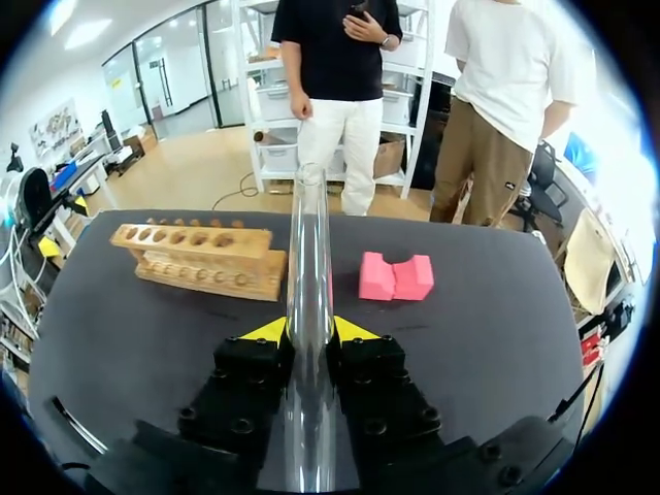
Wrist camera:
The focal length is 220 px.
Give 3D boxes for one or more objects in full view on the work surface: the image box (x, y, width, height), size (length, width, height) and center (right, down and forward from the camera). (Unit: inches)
pink foam block: [393, 255, 41, 46], [1.7, 1.6, 1.6], [3.8, 1.6, 9.8] in
pink foam block: [359, 252, 36, 49], [1.6, 1.5, 1.5], [2.1, 1.5, 9.8] in
wooden test tube rack: [110, 221, 177, 80], [9.6, 2.5, 3.4], [-6.9, 0.4, 9.0] in

